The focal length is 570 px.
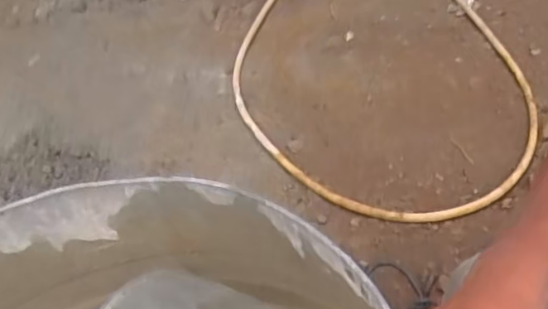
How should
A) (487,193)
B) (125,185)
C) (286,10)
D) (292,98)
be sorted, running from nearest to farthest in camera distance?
(125,185) → (487,193) → (292,98) → (286,10)

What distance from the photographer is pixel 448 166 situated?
99.5 centimetres

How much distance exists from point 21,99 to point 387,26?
88.5 centimetres

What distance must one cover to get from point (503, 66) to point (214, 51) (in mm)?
691

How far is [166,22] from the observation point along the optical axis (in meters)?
1.542

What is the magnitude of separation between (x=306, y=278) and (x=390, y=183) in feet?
1.713

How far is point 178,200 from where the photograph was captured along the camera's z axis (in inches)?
20.50

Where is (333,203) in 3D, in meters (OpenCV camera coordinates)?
(0.112, 0.090, 1.039)

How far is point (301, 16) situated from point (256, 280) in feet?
3.050

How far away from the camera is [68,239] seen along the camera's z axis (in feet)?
1.851

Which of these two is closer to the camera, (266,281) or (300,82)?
(266,281)

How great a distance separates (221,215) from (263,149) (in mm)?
657

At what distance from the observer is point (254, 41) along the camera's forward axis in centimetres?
134.2

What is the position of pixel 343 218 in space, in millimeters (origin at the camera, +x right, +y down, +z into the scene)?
(128, 114, 1008)

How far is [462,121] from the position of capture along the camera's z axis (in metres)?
1.062

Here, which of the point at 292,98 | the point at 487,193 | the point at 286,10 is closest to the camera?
the point at 487,193

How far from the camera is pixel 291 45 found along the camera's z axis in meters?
1.346

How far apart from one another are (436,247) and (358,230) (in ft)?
0.480

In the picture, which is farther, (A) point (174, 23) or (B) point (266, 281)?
(A) point (174, 23)

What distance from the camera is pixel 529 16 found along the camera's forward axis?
3.997ft

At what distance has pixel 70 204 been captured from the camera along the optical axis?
0.534m

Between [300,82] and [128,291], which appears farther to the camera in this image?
[300,82]

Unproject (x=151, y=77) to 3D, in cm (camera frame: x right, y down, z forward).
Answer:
(-27.9, -18.4, 143.8)
